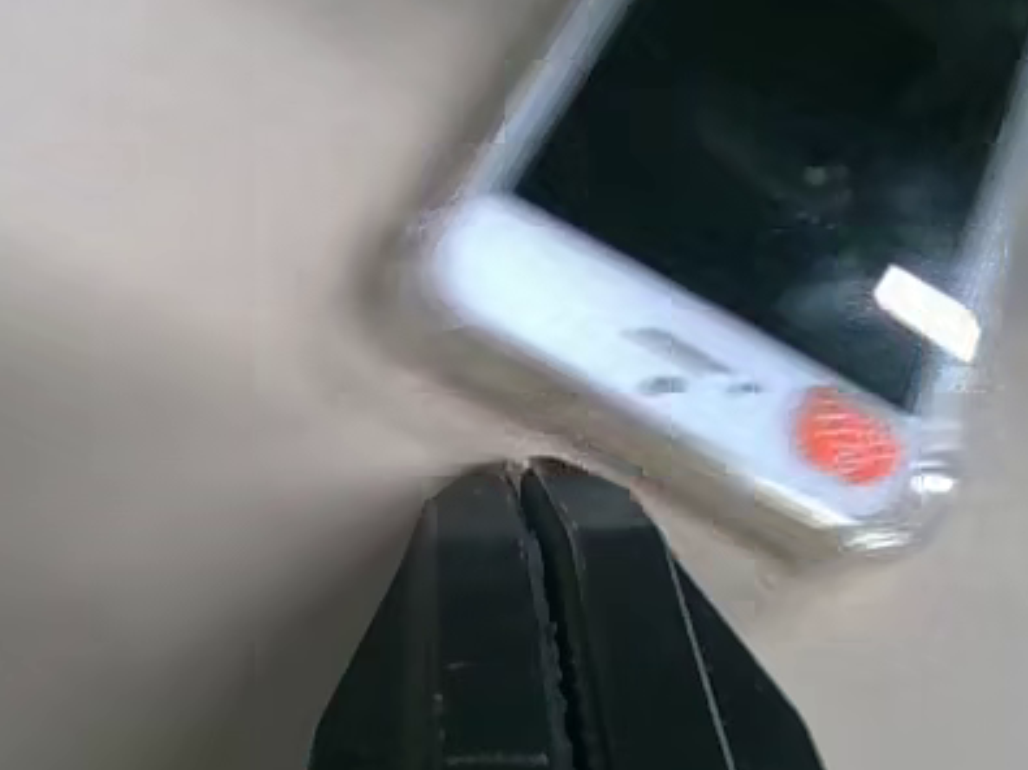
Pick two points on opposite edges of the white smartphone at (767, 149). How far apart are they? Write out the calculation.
Physical size ≈ 6.2 cm
Edge pixels: (523, 86), (1011, 213)
Size in the image = sqrt((1011 - 523)^2 + (213 - 86)^2) = 504 px
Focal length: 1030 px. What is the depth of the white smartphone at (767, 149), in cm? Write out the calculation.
Distance from the camera = focal length * physical size / size in the image = 1030 * 6.2 / 504 = 12.7 cm
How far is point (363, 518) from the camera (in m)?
0.10
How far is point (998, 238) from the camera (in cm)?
12.2
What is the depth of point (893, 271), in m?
0.12
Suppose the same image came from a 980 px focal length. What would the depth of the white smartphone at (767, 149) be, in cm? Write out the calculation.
Distance from the camera = focal length * physical size / size in the image = 980 * 6.2 / 504 = 12.1 cm
